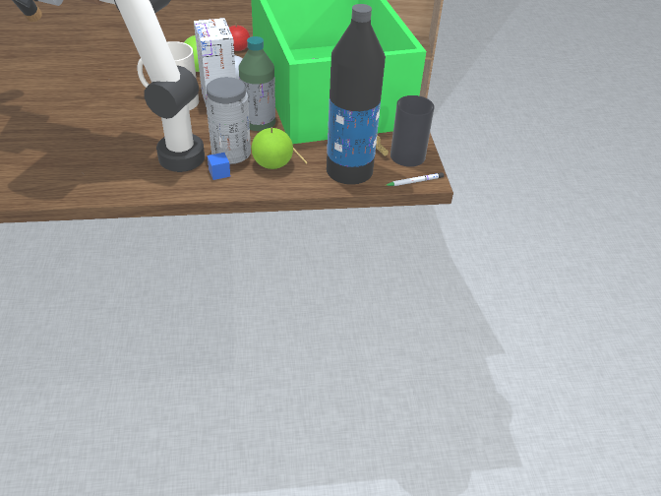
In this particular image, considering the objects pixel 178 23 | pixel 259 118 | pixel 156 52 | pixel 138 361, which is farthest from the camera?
pixel 138 361

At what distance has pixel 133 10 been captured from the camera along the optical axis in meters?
0.99

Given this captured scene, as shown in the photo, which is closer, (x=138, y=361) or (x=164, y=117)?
(x=164, y=117)

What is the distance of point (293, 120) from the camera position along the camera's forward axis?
1.21 metres

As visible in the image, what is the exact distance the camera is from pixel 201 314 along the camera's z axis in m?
1.86

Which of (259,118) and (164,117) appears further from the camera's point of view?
(259,118)

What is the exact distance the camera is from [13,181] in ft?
3.72

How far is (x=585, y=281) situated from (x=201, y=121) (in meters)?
1.34

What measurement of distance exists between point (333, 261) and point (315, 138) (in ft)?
2.72

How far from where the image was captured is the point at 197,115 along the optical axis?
1.30 meters

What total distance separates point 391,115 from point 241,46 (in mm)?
440

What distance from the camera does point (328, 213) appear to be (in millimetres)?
2205

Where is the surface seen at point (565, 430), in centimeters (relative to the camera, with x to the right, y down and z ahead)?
(60.5, 47.0, 164.0)

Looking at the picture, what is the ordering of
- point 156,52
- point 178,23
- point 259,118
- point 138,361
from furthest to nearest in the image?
1. point 138,361
2. point 178,23
3. point 259,118
4. point 156,52

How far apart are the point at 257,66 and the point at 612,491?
1.27 meters

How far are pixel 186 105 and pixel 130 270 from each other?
0.99 meters

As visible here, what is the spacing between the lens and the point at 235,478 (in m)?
1.51

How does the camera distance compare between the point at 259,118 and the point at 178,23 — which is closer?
the point at 259,118

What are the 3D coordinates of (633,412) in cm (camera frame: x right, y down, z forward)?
(80.4, 43.7, 168.5)

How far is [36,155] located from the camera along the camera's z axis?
3.900 ft

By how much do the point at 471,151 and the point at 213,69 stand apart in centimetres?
148.0

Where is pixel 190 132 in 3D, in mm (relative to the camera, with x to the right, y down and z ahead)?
(-252, -208, 1149)

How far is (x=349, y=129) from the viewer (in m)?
1.08
